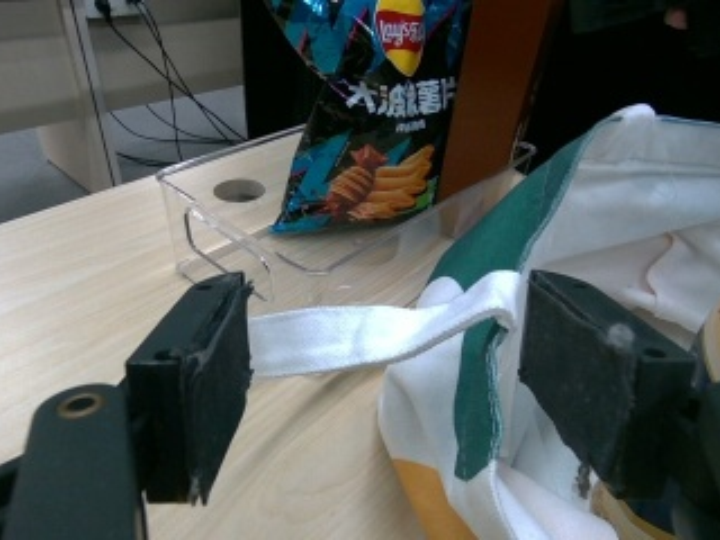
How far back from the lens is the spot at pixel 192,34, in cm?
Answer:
~155.7 centimeters
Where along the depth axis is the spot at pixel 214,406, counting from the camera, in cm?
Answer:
~7.8 centimeters
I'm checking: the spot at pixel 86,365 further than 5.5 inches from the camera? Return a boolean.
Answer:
True
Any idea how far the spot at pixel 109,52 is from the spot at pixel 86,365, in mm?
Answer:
~1441 millimeters
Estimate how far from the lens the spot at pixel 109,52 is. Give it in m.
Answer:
~1.406 meters
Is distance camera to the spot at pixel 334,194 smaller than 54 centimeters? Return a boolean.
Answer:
True
